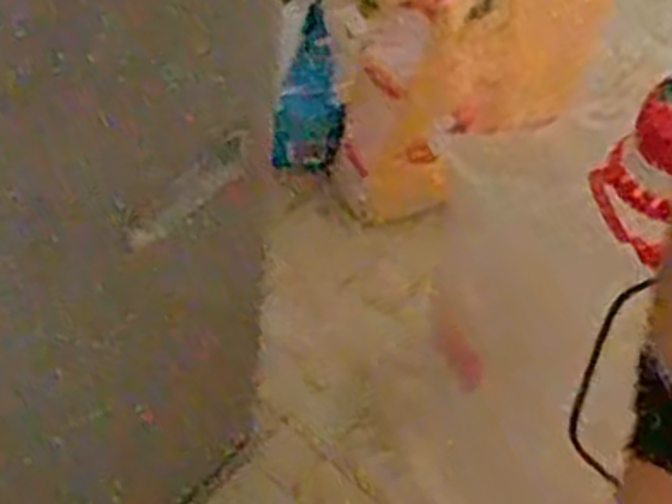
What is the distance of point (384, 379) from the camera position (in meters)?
1.141

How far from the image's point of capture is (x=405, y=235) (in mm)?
1205

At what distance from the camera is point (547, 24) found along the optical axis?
3.640ft

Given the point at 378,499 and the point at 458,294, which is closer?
the point at 378,499

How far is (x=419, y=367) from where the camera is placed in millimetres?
1151

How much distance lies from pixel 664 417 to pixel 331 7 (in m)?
0.863

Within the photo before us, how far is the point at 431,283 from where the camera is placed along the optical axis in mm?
1188

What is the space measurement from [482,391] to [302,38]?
0.379m

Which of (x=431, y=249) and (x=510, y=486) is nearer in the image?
(x=510, y=486)

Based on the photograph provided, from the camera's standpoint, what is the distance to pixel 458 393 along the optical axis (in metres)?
1.132

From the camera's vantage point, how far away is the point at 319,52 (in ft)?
3.840

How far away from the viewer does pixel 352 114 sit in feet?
3.981

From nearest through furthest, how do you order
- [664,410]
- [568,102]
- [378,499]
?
[664,410] < [378,499] < [568,102]

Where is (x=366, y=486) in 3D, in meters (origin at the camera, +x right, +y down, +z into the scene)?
(0.026, 0.211, 1.085)

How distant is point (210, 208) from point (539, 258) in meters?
0.331

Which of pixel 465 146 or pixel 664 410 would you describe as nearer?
pixel 664 410

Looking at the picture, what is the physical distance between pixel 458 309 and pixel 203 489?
1.012ft

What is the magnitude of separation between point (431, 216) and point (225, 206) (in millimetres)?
209

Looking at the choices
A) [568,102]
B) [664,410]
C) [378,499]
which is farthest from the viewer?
[568,102]

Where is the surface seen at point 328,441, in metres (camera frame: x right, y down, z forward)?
(-0.008, 0.174, 1.101)

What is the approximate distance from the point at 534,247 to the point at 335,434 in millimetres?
280

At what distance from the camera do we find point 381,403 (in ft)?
3.692

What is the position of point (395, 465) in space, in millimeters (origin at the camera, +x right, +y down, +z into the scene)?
(53, 194, 1096)
